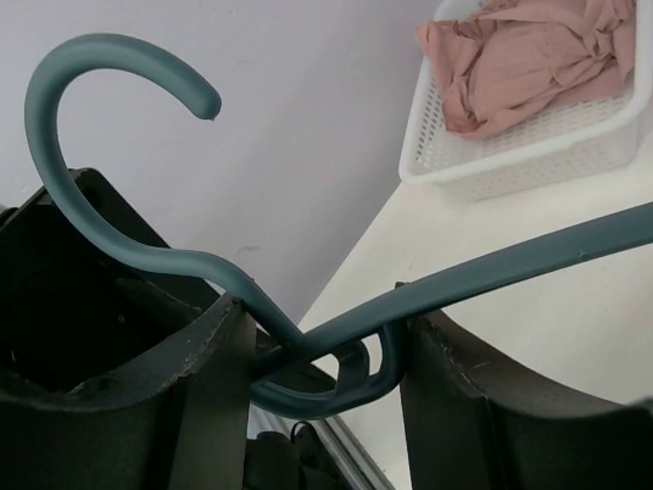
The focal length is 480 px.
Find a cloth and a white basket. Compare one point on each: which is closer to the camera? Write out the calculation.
Cloth: at (550, 42), depth ≈ 61.2 cm
White basket: at (580, 139), depth ≈ 48.6 cm
Depths: 48.6 < 61.2
Closer: white basket
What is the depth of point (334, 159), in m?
0.723
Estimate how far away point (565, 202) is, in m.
0.545
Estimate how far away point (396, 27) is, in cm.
70.3
